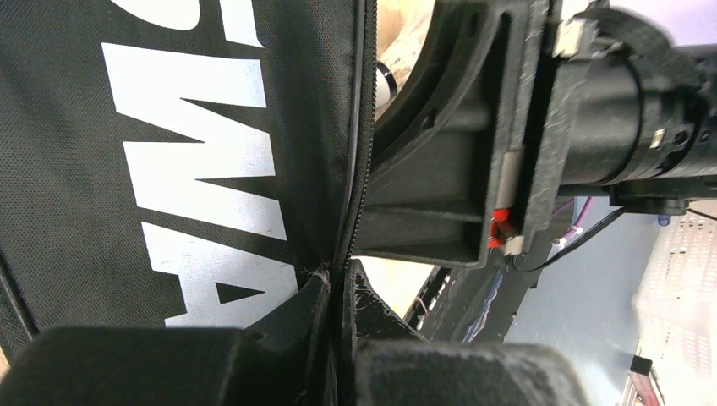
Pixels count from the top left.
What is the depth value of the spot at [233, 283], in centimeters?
Seen from the camera, the spot at [233, 283] lies at a depth of 17.7 cm.

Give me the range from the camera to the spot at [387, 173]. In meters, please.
In camera coordinates, the spot at [387, 173] has a depth of 0.147 m.

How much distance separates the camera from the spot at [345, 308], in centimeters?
Along the camera's viewing axis, the spot at [345, 308] is 9.3 cm out.

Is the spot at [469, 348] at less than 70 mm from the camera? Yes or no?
Yes.

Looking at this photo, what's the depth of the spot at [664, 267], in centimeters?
In this image, the depth of the spot at [664, 267] is roughly 64.4 cm.

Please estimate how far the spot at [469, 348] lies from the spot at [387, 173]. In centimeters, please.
The vector from the spot at [469, 348] to the spot at [387, 173] has a length of 11.7 cm.

